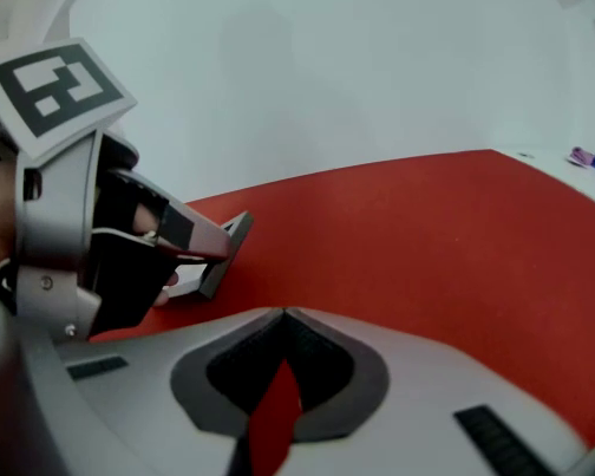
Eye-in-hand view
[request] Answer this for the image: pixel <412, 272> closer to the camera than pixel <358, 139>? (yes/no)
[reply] Yes.
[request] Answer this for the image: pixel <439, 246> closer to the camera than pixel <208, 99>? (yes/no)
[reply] Yes.
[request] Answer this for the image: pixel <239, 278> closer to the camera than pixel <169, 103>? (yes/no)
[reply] Yes.
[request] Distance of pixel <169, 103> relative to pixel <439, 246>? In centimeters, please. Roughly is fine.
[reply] 77 centimeters.
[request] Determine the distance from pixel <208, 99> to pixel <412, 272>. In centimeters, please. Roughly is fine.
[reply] 63 centimeters.
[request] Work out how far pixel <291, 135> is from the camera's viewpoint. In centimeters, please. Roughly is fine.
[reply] 45 centimeters.
